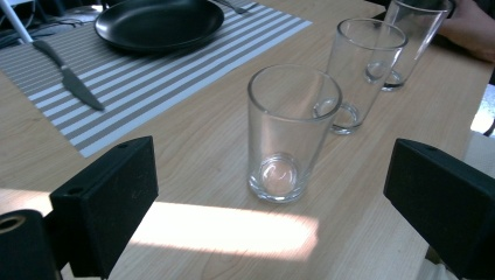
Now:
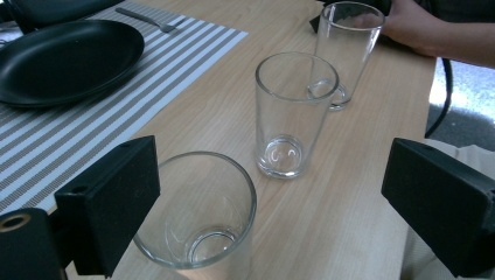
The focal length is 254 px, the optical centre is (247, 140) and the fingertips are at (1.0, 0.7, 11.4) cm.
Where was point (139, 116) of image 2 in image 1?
[215, 71]
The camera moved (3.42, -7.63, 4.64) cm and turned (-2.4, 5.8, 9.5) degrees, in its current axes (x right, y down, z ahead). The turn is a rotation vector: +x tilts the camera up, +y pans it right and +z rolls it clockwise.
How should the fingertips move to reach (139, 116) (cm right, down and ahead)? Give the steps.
In image 1: (215, 71)
Lens distortion: small
Corrected for the turn = (215, 71) rotated by (2.4, -5.8, -9.5) degrees = (176, 67)
Shift in y = 67 - 116 = -49 px
Pixels from centre = 67 - 140 = -73 px
Depth = (focal length * move down - pixels from centre * move ahead) / shift = (254 * (-7.63) - (-73) * 4.64) / (-49) = (-1938.02 - (-338.72)) / (-49) = -1599.3 / (-49) = 32.6 cm
Right of the camera = (x - centre x) * depth / focal length = (139 - 247) * 32.6 / 254 = -13.9 cm
Down from the camera = (y - centre y) * depth / focal length = (116 - 140) * 32.6 / 254 = -3.1 cm
Offset = (right, down, depth) - fingertips = (-13.9, -3.1, 32.6) - (1.0, 0.7, 11.4) = (-14.9, -3.8, 21.2) cm
Between the fingers? no
